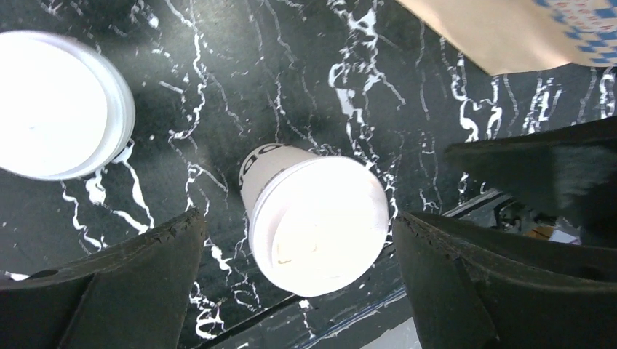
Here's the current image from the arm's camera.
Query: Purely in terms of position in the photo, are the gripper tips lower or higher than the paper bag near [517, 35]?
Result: Lower
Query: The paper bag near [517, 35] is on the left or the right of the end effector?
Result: right
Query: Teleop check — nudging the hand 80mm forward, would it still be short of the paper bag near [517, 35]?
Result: Yes
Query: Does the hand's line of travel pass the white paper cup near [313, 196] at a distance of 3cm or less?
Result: Yes
